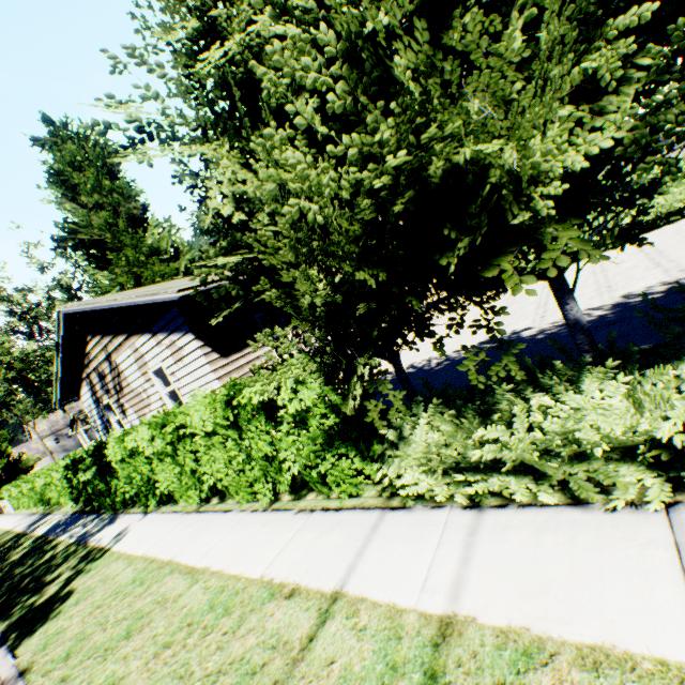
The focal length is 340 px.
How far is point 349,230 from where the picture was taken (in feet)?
10.6

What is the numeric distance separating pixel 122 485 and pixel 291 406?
865cm

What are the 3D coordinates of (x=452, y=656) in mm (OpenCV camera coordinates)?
(750, 2148, 2342)

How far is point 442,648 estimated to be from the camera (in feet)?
7.95

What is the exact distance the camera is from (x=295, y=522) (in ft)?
16.4

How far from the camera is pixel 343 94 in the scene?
2121mm

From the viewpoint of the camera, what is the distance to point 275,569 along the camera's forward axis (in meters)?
4.19

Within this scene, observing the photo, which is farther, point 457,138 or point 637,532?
point 637,532

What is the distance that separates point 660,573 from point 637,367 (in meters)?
1.65

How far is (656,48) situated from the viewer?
169cm

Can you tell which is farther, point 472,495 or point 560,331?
point 560,331

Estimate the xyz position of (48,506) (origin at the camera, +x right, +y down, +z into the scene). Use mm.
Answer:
(-18242, 10201, 21266)

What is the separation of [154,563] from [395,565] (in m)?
4.94

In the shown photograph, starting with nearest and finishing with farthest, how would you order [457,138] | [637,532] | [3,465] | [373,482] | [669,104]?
[457,138], [637,532], [669,104], [373,482], [3,465]

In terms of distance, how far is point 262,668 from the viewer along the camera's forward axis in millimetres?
2975

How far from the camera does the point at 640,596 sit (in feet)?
7.05

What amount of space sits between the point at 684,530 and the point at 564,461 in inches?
36.3

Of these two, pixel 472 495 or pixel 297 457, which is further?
pixel 297 457

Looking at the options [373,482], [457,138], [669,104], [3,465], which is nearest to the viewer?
[457,138]

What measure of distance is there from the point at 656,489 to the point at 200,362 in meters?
8.73

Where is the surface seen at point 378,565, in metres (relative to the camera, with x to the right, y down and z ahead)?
(0.36, 2.25, 3.45)

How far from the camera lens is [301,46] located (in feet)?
6.54

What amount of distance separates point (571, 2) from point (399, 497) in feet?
15.4
